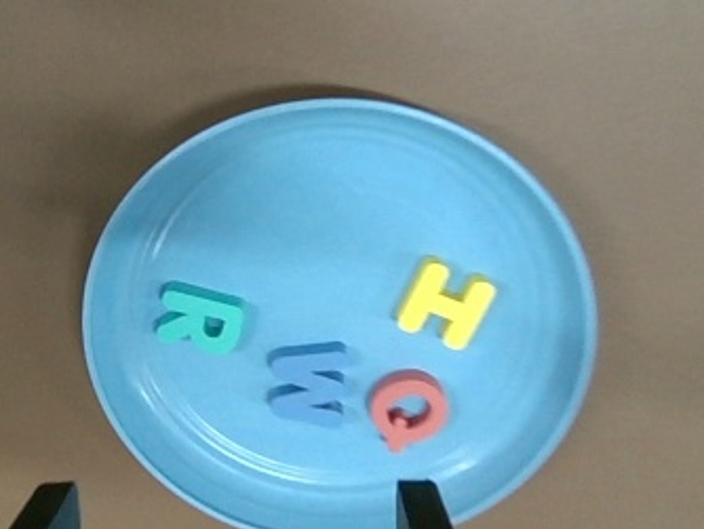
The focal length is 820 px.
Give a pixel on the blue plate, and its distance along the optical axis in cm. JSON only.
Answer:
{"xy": [308, 211], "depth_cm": 31.7}

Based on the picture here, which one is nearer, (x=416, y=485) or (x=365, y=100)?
(x=416, y=485)

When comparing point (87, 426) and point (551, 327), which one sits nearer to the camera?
point (551, 327)

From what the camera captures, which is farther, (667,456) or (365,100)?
(667,456)

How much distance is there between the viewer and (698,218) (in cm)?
32.4

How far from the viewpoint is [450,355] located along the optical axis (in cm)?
34.3

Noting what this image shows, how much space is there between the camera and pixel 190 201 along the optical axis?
310 mm

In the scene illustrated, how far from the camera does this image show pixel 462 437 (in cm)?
35.4

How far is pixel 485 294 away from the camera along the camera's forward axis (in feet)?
1.065

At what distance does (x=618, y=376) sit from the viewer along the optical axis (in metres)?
0.354

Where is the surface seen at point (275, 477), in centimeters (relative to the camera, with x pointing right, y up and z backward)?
(-3.4, -9.3, -36.1)

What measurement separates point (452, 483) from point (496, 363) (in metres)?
0.057

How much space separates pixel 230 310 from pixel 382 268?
0.206 ft

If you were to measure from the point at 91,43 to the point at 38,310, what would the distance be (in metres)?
0.117

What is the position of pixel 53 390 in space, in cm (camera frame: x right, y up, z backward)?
(-13.2, -5.6, -35.4)

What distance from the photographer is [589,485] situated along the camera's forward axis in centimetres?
37.8

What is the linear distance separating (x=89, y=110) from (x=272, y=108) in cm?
7.7

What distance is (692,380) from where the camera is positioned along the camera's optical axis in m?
0.355
